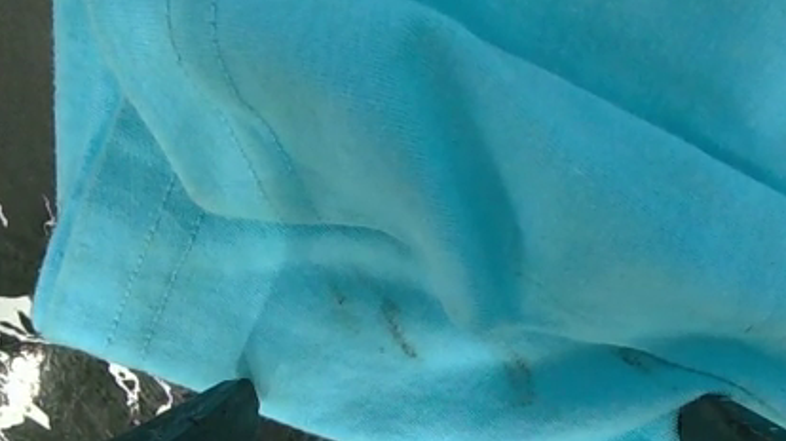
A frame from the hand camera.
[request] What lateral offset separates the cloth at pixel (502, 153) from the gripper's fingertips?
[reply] 6 millimeters right.
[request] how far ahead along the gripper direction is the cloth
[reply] 7 millimeters.
